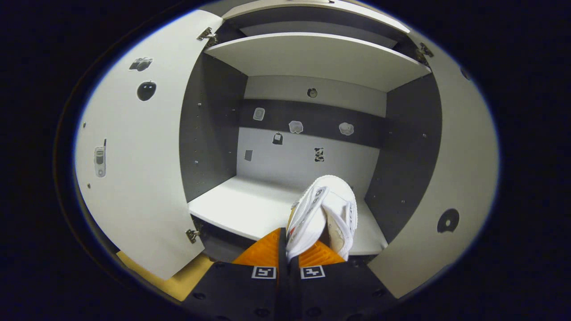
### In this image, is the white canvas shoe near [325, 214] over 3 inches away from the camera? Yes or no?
yes

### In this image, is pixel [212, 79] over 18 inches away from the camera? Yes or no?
no

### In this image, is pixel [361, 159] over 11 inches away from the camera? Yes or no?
yes

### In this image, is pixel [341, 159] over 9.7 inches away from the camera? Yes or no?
yes

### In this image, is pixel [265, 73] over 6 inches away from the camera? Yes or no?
yes

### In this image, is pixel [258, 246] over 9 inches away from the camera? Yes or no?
no

